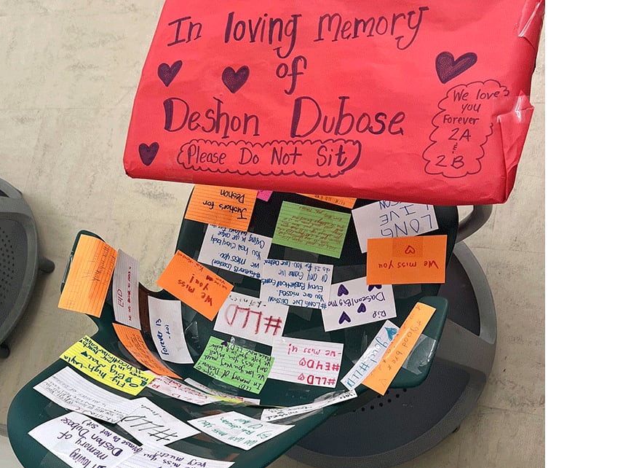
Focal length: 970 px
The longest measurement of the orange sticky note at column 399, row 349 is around 0.12 metres.
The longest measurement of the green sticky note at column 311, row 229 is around 0.10 metres.
